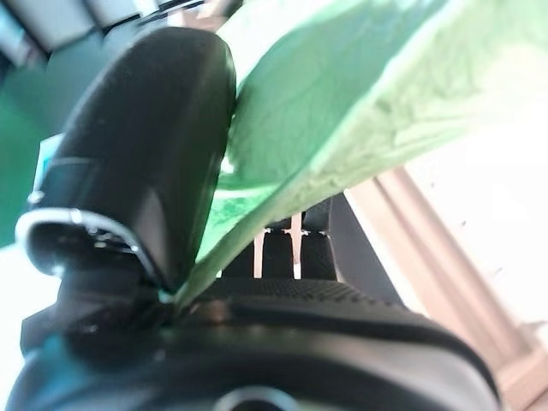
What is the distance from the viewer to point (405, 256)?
0.343 metres

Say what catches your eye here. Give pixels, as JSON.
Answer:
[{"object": "leaf", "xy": [360, 102]}]

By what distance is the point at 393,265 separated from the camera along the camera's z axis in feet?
1.105

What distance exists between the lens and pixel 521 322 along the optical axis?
30.9cm

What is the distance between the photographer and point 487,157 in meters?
0.342

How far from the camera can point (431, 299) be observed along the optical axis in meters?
0.319

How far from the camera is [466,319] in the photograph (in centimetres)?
30.9

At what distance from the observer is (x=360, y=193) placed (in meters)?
0.385

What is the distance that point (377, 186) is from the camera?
39.0 centimetres
